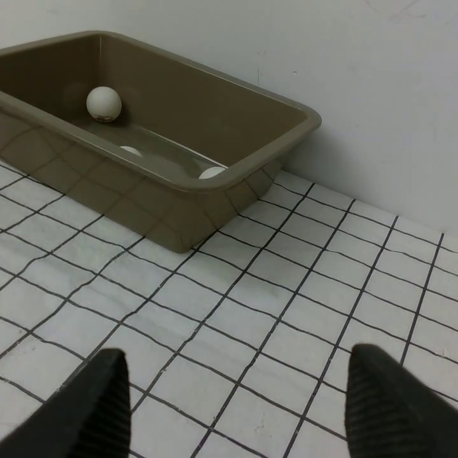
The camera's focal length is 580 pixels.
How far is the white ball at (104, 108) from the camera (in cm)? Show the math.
Real size ~ 3.9 cm
Edge pixels: (104, 86), (104, 121)
Apparent size = 121 - 86 = 35 px
Depth = focal length * real size / apparent size = 580 * 3.9 / 35 = 64.6 cm
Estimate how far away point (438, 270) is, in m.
0.539
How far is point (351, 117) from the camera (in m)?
0.591
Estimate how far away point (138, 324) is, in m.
0.425
